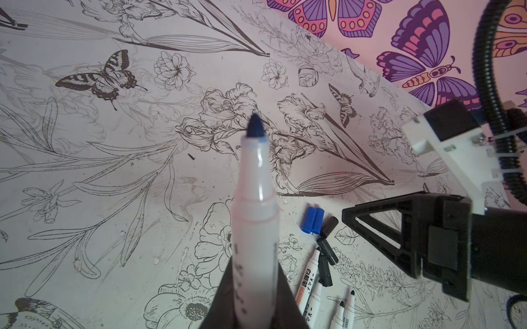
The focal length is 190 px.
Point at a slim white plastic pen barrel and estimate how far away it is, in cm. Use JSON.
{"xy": [313, 302], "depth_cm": 23.5}
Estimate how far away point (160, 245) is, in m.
0.203
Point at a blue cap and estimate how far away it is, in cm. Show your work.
Location: (306, 227)
Opposite edges: (305, 232), (311, 207)
Size in the image = √((311 - 305)² + (232 - 207)²) = 26 px
Actual size ≈ 3.5 cm
Depth = focal length × actual size / size in the image = 190 × 3.5 / 26 = 25.6 cm
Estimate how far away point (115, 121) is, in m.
0.226
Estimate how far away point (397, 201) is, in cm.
17.5
